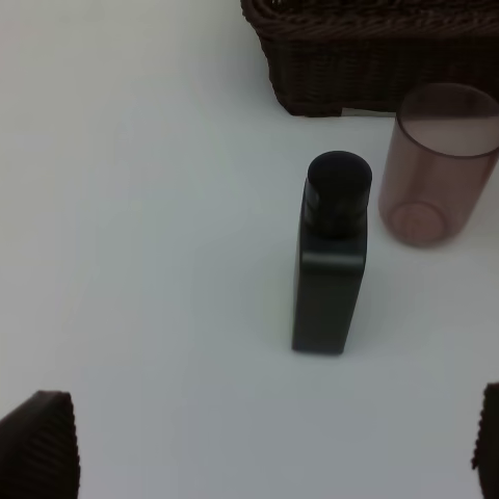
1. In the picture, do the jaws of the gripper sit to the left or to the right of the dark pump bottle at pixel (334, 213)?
Left.
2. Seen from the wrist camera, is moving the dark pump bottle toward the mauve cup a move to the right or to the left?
Right.
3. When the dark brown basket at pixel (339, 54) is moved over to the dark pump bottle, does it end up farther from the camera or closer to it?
Closer.
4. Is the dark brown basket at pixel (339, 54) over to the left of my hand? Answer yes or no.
No.
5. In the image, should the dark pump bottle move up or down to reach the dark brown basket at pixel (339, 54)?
Up.
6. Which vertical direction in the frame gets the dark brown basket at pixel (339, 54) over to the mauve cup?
Down.
